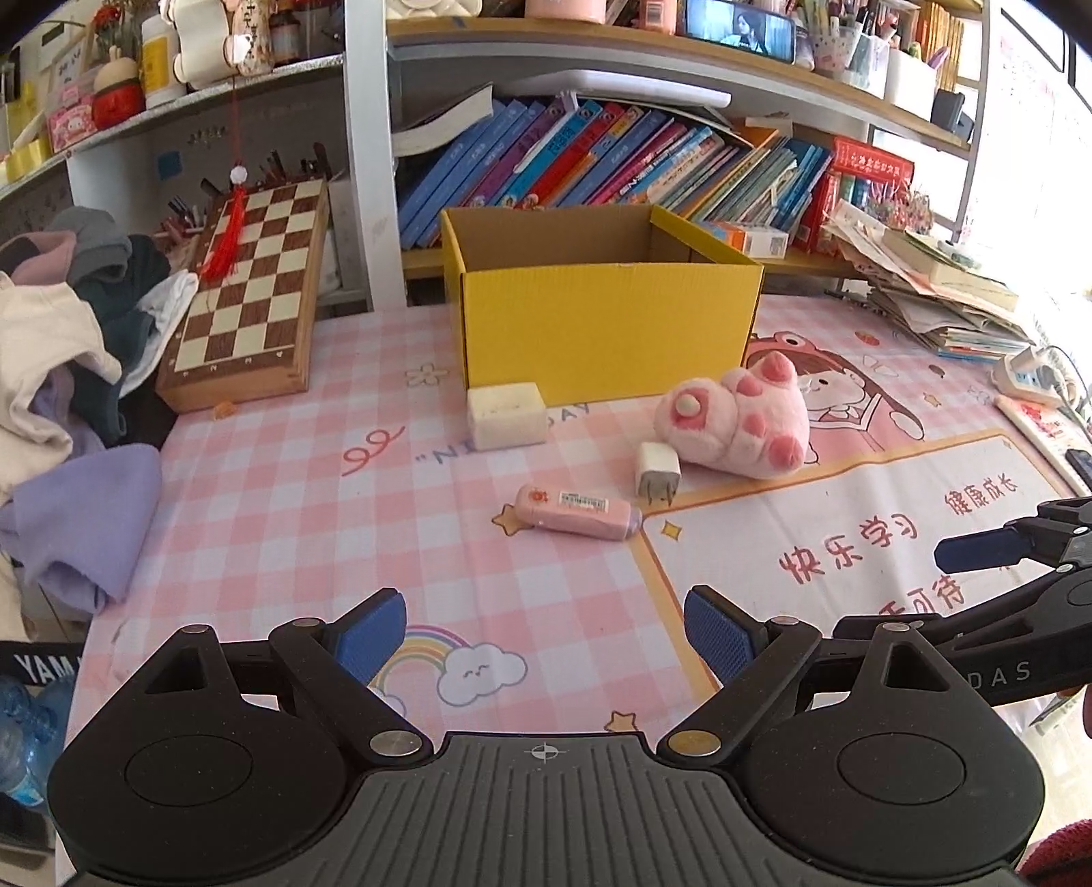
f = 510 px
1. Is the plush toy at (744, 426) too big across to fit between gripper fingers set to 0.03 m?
Yes.
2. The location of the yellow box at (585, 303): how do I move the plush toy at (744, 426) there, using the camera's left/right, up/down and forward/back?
0.096 m to the left, 0.089 m up and 0.041 m forward.
